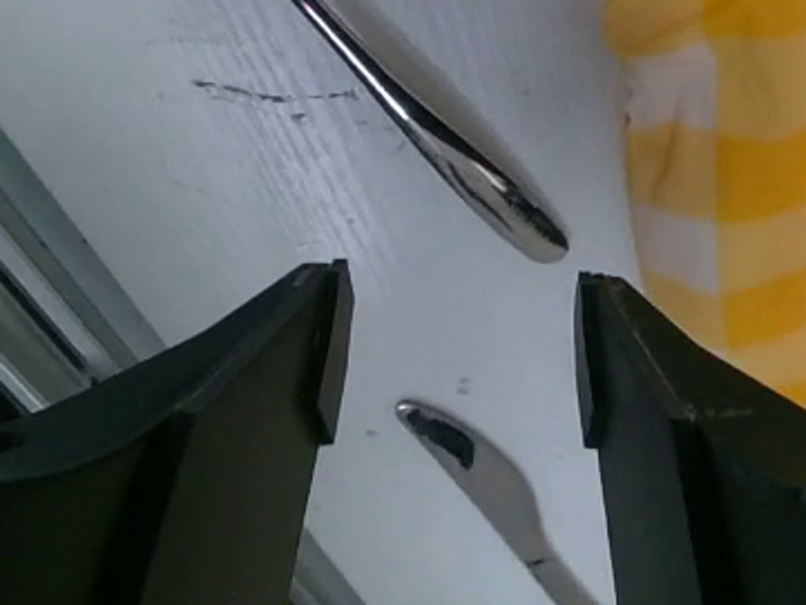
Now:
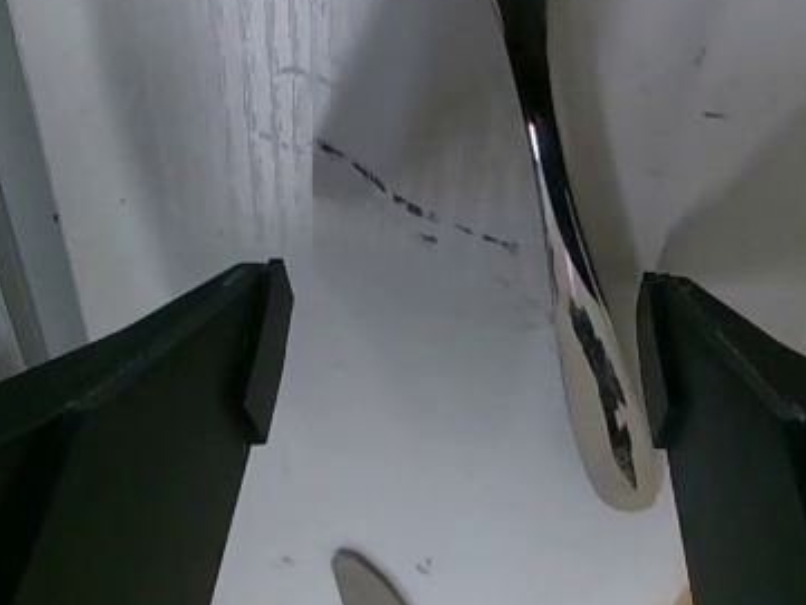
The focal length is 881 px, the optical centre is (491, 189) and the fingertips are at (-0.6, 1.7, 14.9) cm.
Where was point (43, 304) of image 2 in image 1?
[108, 312]
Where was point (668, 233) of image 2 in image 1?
[435, 29]
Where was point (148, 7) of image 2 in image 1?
[48, 49]
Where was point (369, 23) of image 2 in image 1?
out of view
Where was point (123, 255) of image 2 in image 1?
[130, 232]
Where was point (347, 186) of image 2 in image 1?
[228, 104]
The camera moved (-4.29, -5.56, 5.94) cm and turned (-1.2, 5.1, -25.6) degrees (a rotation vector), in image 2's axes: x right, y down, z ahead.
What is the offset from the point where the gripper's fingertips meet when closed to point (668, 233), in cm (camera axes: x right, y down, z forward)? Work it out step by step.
Match in image 1: (435, 29)
Lens distortion: small
Corrected for the turn = (435, 29) rotated by (1.2, -5.1, 25.6) degrees = (438, -16)
Shift in y = -16 - 233 = -249 px
Pixels from centre = -16 - 189 = -205 px
Depth = (focal length * move down - pixels from centre * move ahead) / shift = (881 * (-5.56) - (-205) * 5.94) / (-249) = (-4898.36 - (-1217.7)) / (-249) = -3680.66 / (-249) = 14.8 cm
Right of the camera = (x - centre x) * depth / focal length = (668 - 491) * 14.8 / 881 = 3.0 cm
Down from the camera = (y - centre y) * depth / focal length = (233 - 189) * 14.8 / 881 = 0.7 cm
Offset = (right, down, depth) - fingertips = (3.0, 0.7, 14.8) - (-0.6, 1.7, 14.9) = (3.6, -1.0, -0.1) cm
Would the fingertips close on that exact spot? maybe
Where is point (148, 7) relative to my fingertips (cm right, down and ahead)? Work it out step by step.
Match in image 1: (48, 49)
Lens distortion: small
Corrected for the turn = (48, 49) rotated by (1.2, -5.1, 25.6) degrees = (61, -181)
Shift in y = -181 - 7 = -188 px
Pixels from centre = -181 - 189 = -370 px
Depth = (focal length * move down - pixels from centre * move ahead) / shift = (881 * (-5.56) - (-370) * 5.94) / (-188) = (-4898.36 - (-2197.8)) / (-188) = -2700.56 / (-188) = 14.4 cm
Right of the camera = (x - centre x) * depth / focal length = (148 - 491) * 14.4 / 881 = -5.6 cm
Down from the camera = (y - centre y) * depth / focal length = (7 - 189) * 14.4 / 881 = -3.0 cm
Offset = (right, down, depth) - fingertips = (-5.6, -3.0, 14.4) - (-0.6, 1.7, 14.9) = (-5.0, -4.7, -0.5) cm
Would the fingertips close on that exact spot? no
